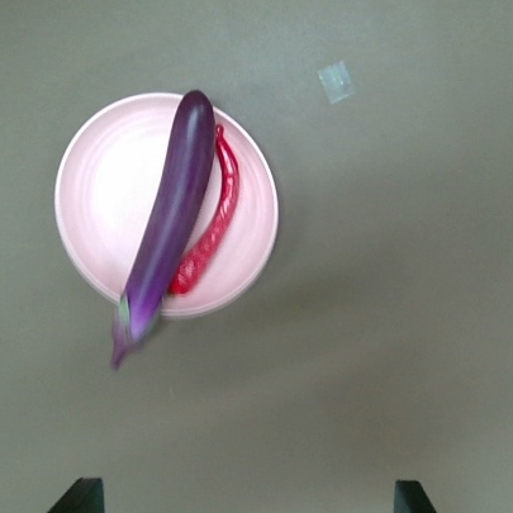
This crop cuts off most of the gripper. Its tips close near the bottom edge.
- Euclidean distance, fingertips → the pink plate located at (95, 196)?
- About 36.2 centimetres.
